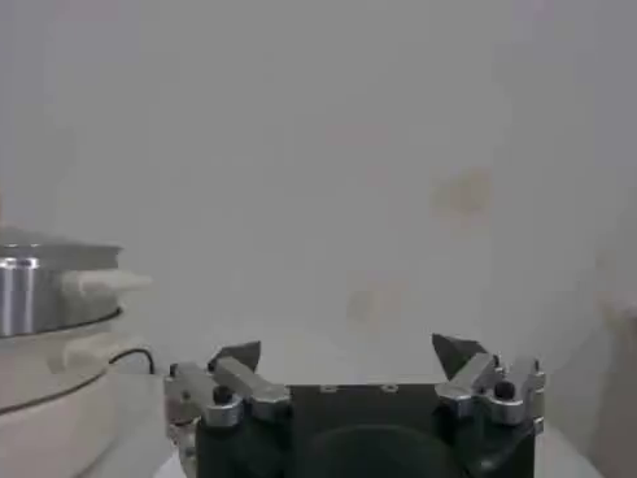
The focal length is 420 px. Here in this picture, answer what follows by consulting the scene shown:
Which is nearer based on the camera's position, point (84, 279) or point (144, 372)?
point (84, 279)

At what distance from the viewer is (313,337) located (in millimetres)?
690

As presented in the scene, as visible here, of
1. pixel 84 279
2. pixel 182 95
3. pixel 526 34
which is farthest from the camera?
pixel 182 95

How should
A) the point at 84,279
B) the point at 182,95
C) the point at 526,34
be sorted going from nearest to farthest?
the point at 84,279 → the point at 526,34 → the point at 182,95

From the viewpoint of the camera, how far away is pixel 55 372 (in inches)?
14.42

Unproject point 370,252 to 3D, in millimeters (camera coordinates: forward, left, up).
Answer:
(674, -83, -22)

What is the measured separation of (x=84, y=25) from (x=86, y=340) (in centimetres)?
63.2

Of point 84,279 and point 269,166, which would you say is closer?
point 84,279

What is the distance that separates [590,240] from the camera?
625mm

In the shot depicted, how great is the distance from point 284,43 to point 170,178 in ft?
0.96

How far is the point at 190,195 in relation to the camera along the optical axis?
0.72 metres

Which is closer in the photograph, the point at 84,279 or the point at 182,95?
the point at 84,279

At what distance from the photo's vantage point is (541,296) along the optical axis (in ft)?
2.08

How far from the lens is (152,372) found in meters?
0.72

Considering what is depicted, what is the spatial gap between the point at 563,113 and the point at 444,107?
0.18 metres

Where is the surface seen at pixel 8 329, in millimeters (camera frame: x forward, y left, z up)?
(334, 244, -71)

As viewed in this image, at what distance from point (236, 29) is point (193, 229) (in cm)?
34.0

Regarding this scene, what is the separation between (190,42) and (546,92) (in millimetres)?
583

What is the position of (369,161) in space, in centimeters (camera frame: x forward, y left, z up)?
(67.4, -8.1, 12.2)

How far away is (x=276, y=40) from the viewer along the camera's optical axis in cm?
69.9

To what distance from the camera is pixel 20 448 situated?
1.130ft

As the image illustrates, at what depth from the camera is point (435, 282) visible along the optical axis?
658mm

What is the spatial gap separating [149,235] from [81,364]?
38.0 centimetres
